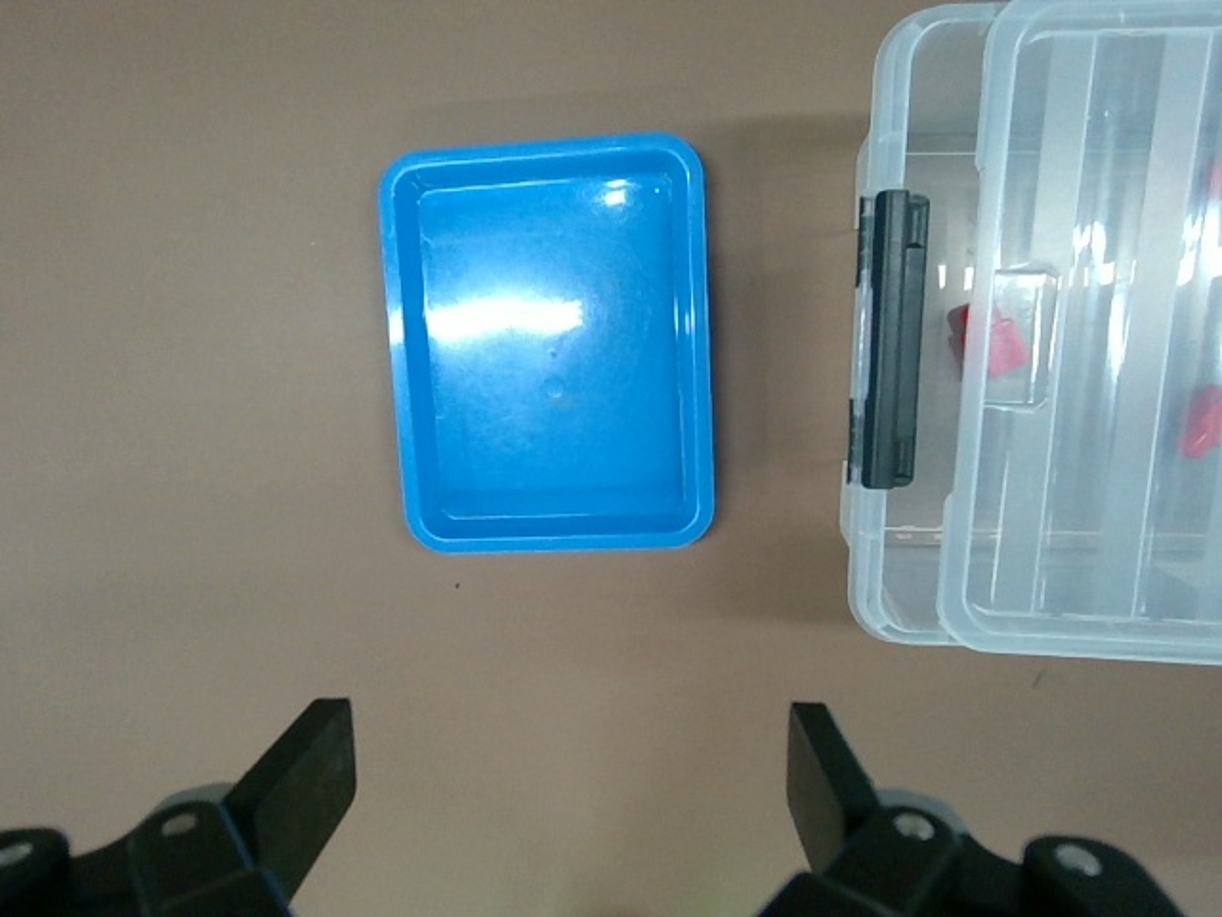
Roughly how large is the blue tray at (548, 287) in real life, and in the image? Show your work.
Real size ≈ 33.2 cm
Edge pixels: (540, 143), (554, 549)
Size in the image = sqrt((554 - 540)^2 + (549 - 143)^2) = 406 px
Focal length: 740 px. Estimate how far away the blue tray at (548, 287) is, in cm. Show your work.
Distance = focal length * real size / size in the image = 740 * 33.2 / 406 = 60.5 cm
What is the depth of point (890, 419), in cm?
45.1
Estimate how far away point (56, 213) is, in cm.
65.0
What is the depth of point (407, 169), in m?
0.597
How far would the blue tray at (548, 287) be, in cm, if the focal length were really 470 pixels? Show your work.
Distance = focal length * real size / size in the image = 470 * 33.2 / 406 = 38.4 cm
